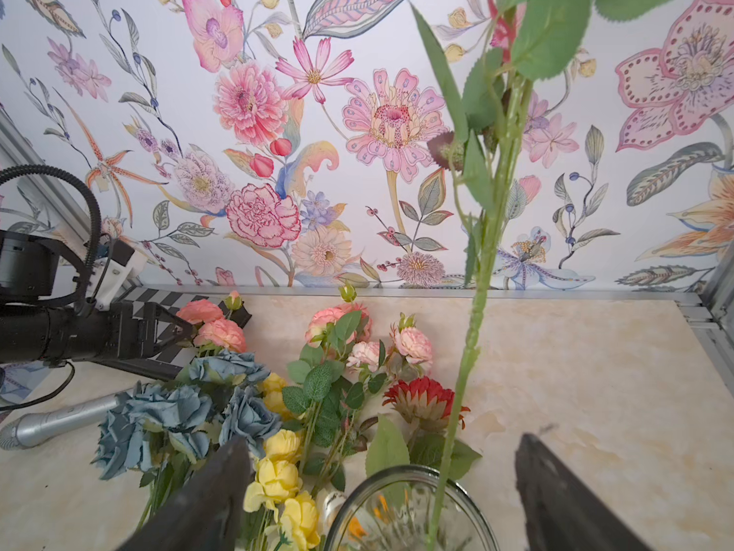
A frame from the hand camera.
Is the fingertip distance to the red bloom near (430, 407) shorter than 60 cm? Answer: Yes.
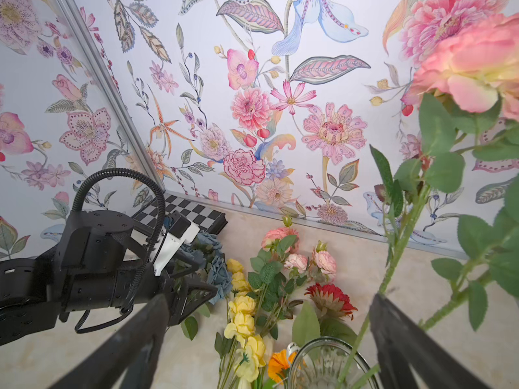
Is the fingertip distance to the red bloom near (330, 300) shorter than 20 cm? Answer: No.
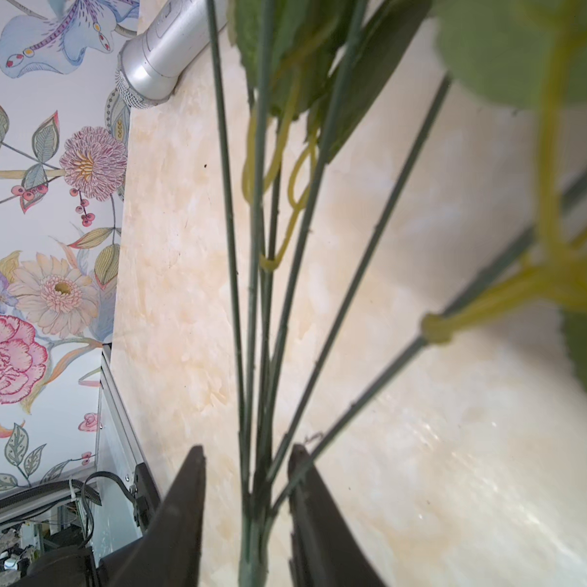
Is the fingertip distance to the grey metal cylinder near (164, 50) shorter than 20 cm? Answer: No.
